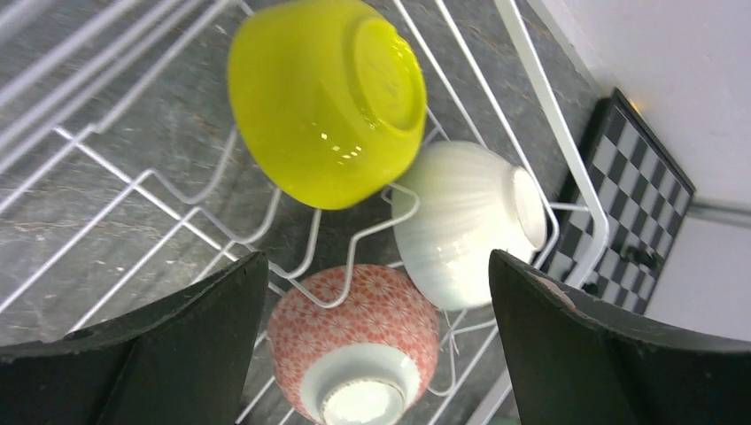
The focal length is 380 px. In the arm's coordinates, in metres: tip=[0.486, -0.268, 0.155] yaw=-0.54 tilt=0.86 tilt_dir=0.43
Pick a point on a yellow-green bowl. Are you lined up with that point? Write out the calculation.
Yellow-green bowl: at (329, 97)
Spot straight below the gripper: (267, 207)
Gap right in the image ≈ -0.003 m
Gap up in the image ≈ 0.063 m
Image right, in the arm's axes = (cos(yaw), sin(yaw)) = (cos(-0.54), sin(-0.54)) = (0.858, -0.514)
Image up, in the arm's axes = (-sin(yaw), cos(yaw)) = (0.514, 0.858)
Move = gap right × image right + gap up × image up = -0.003 × (0.858, -0.514) + 0.063 × (0.514, 0.858) = (0.030, 0.056) m
Target = tip + move = (0.486, -0.268) + (0.030, 0.056) = (0.516, -0.212) m
Length of the move = √(0.030² + 0.056²) = 0.064 m
Lined up (within 0.02 m)? 0.064 ≥ 0.02, so no
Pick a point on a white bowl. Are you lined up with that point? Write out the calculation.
White bowl: at (481, 212)
Spot straight below the gripper: (267, 207)
Gap right in the image ≈ 0.090 m
Gap up in the image ≈ 0.004 m
Image right, in the arm's axes = (cos(yaw), sin(yaw)) = (cos(-0.54), sin(-0.54)) = (0.858, -0.514)
Image up, in the arm's axes = (-sin(yaw), cos(yaw)) = (0.514, 0.858)
Move = gap right × image right + gap up × image up = 0.090 × (0.858, -0.514) + 0.004 × (0.514, 0.858) = (0.079, -0.043) m
Target = tip + move = (0.486, -0.268) + (0.079, -0.043) = (0.565, -0.311) m
Length of the move = √(0.079² + (-0.043)²) = 0.090 m
Lined up (within 0.02 m)? 0.090 ≥ 0.02, so no
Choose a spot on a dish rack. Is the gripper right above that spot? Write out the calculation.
Dish rack: at (158, 18)
Spot straight below the gripper: (267, 207)
Gap right in the image ≈ -0.055 m
Gap up in the image ≈ 0.113 m
Image right, in the arm's axes = (cos(yaw), sin(yaw)) = (cos(-0.54), sin(-0.54)) = (0.858, -0.514)
Image up, in the arm's axes = (-sin(yaw), cos(yaw)) = (0.514, 0.858)
Move = gap right × image right + gap up × image up = -0.055 × (0.858, -0.514) + 0.113 × (0.514, 0.858) = (0.011, 0.125) m
Target = tip + move = (0.486, -0.268) + (0.011, 0.125) = (0.497, -0.143) m
Length of the move = √(0.011² + 0.125²) = 0.125 m
Lined up (within 0.02 m)? 0.125 ≥ 0.02, so no
